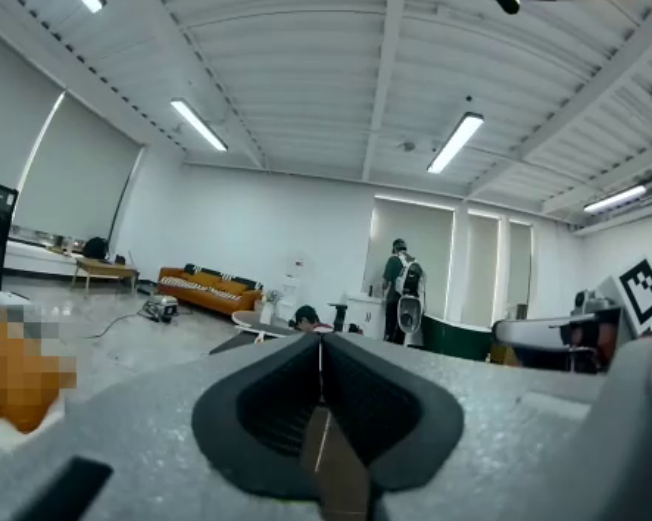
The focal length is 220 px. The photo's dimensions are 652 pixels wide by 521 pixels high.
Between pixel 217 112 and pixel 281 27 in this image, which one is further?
pixel 217 112

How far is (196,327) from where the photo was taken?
2.723m

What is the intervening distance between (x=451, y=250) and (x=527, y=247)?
1825mm

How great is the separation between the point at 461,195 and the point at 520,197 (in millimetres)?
1303

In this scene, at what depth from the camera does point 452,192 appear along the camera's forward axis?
137.69 inches

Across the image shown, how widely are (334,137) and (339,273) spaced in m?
2.166

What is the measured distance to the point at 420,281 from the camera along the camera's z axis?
2854mm

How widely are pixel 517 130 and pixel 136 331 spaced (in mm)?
4799

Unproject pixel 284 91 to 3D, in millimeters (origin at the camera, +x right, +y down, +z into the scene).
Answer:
(-466, -1868, 1994)

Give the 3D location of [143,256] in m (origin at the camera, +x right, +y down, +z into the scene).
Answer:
(-3.644, 0.063, 3.703)

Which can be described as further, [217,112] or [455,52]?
[217,112]

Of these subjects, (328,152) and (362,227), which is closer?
(328,152)

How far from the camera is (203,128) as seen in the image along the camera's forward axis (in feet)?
7.672

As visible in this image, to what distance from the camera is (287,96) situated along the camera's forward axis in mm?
2062

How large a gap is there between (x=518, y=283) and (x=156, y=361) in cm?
562.4

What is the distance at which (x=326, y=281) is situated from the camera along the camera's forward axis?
3.758 m

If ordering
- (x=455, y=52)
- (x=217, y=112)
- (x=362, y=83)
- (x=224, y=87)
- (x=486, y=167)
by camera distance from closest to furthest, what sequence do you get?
(x=455, y=52)
(x=362, y=83)
(x=224, y=87)
(x=217, y=112)
(x=486, y=167)

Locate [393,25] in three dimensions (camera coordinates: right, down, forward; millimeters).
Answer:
(476, -1541, 935)

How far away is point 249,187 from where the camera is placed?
399.0cm

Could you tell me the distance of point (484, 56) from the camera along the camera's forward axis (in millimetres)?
1071

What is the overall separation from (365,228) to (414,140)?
6.088 ft

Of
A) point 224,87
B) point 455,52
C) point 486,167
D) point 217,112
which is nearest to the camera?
point 455,52

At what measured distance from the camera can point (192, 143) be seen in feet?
11.670
